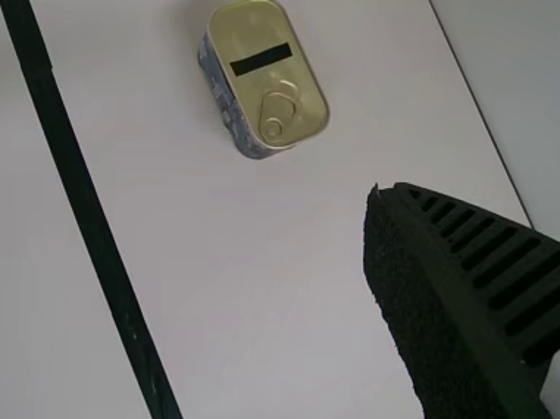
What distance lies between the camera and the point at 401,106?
45.1 cm

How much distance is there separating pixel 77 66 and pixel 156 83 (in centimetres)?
5.5

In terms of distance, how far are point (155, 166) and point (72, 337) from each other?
120 mm

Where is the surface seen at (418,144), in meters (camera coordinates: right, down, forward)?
(0.103, -0.050, 0.450)

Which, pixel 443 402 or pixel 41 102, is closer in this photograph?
pixel 443 402

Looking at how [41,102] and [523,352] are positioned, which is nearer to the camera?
[523,352]

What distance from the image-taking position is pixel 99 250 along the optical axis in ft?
1.18

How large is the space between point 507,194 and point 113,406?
328 millimetres

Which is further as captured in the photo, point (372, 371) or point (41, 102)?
point (372, 371)

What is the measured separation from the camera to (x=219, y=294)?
1.257ft

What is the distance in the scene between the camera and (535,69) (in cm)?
42.0

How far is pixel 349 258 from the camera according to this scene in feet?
1.37

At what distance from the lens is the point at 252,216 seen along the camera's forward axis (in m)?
0.40

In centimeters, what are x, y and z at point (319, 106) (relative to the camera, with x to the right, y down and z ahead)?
(2.5, -6.7, 37.5)

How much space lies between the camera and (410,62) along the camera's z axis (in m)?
0.46

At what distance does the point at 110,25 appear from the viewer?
38.2 cm

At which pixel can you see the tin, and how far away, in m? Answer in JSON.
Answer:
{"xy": [265, 74], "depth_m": 0.367}

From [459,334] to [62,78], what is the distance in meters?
0.35
